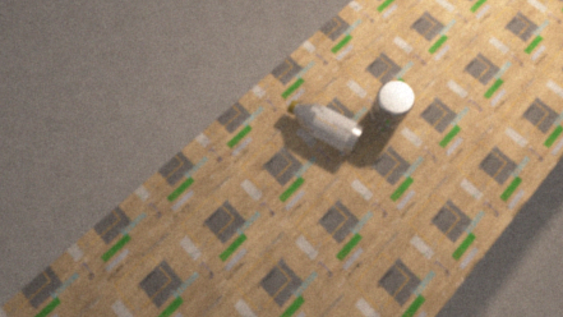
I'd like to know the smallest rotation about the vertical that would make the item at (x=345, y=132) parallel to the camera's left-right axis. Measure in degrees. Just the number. 31
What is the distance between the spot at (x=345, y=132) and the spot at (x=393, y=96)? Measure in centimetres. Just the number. 11.8
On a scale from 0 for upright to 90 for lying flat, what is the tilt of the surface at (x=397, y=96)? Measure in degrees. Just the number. 90
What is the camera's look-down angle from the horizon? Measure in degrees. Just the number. 75
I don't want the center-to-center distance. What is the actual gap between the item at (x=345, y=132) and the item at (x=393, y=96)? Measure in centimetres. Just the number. 3.0
